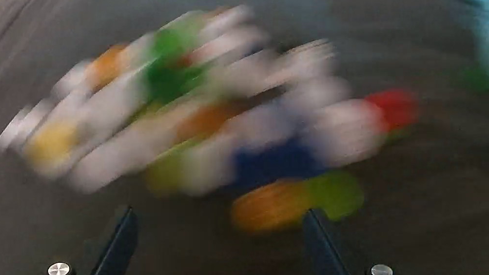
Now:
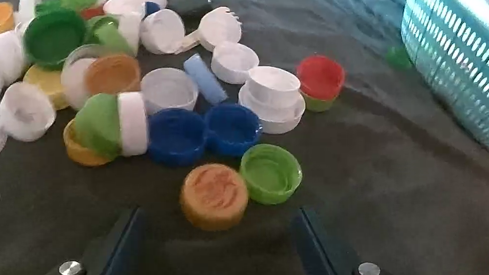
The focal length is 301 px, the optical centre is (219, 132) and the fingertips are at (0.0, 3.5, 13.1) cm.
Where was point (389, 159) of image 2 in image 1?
[450, 185]
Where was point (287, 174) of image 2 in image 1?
[350, 197]
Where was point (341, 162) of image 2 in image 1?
[403, 187]
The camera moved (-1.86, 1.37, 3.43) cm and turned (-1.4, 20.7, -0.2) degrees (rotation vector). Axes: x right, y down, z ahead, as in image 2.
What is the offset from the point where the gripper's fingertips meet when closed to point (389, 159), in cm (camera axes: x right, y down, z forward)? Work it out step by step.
Match in image 1: (450, 185)
Lens distortion: too large to triangulate
Depth by eye ≈ 17.9 cm
Right of the camera ≈ 11.5 cm
Down from the camera ≈ 1.9 cm
From the fingertips = (right, down, depth) - fingertips = (11.5, 1.9, 17.9) - (0.0, 3.5, 13.1) = (11.5, -1.6, 4.8) cm
Is that point where the fingertips would close? no
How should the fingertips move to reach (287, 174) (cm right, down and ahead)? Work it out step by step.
Match in image 1: (350, 197)
Lens distortion: too large to triangulate
Depth by eye ≈ 14.6 cm
Right of the camera = (x - centre x) * depth / focal length = (287 - 219) * 14.6 / 301 = 3.3 cm
Down from the camera = (y - centre y) * depth / focal length = (174 - 132) * 14.6 / 301 = 2.0 cm
From the fingertips = (right, down, depth) - fingertips = (3.3, 2.0, 14.6) - (0.0, 3.5, 13.1) = (3.3, -1.5, 1.5) cm
Is that point where the fingertips would close? no
